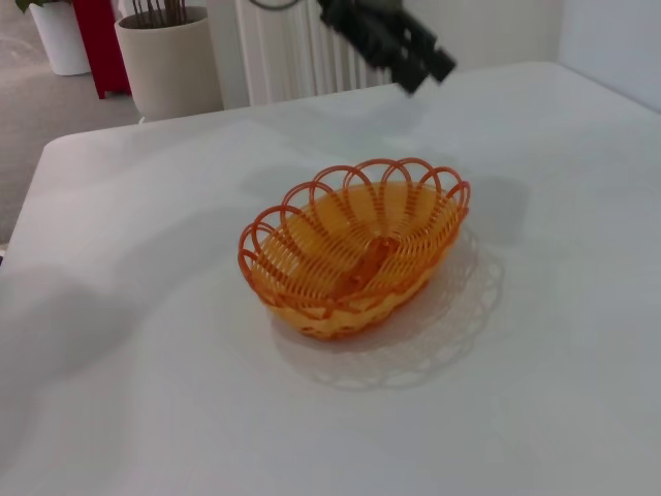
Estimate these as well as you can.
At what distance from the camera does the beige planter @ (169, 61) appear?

168.1 centimeters

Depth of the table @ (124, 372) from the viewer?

35.2 centimeters

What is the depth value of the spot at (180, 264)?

44.1 centimeters

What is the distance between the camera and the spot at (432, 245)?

39.8 centimeters

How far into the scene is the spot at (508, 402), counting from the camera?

31.0 centimeters

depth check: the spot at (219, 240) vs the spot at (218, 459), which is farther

the spot at (219, 240)

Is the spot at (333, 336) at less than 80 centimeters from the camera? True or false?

true

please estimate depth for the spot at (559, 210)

45.9 centimeters

